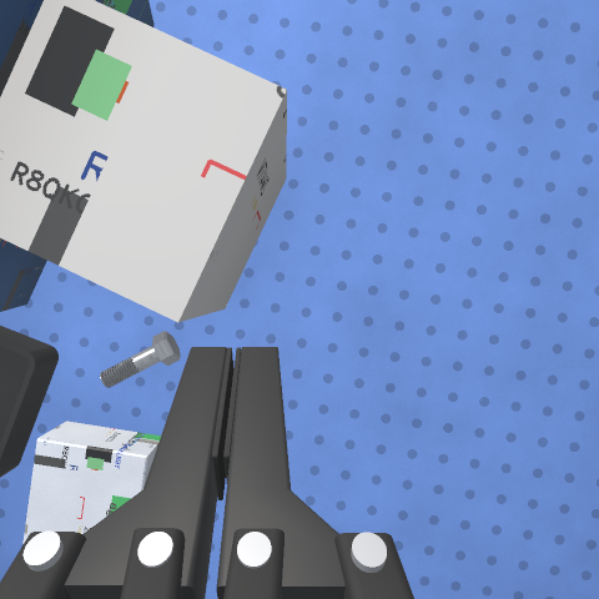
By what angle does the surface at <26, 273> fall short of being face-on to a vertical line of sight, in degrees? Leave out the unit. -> 79
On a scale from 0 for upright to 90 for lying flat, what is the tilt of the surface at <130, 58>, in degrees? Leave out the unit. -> 90
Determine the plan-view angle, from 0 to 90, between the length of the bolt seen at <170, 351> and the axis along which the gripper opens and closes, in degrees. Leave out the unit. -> 27
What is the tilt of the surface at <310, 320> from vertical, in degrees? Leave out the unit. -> 90
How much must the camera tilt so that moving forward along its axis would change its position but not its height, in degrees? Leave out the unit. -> 88
